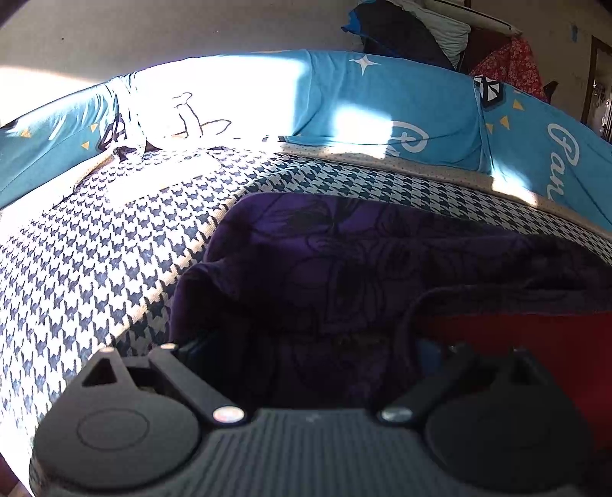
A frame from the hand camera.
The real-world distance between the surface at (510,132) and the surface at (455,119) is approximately 4 in.
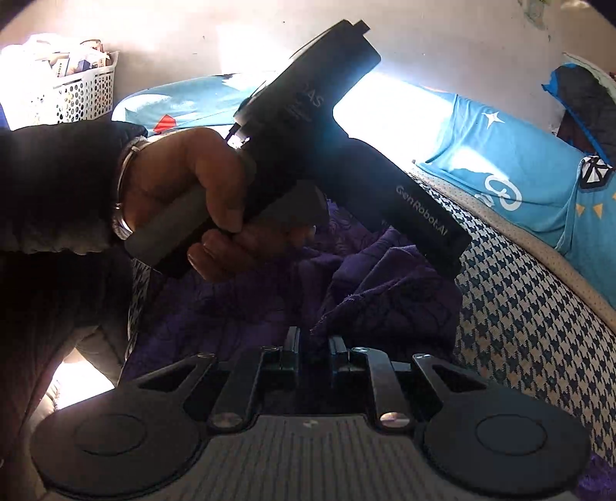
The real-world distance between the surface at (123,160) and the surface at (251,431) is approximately 7 in.
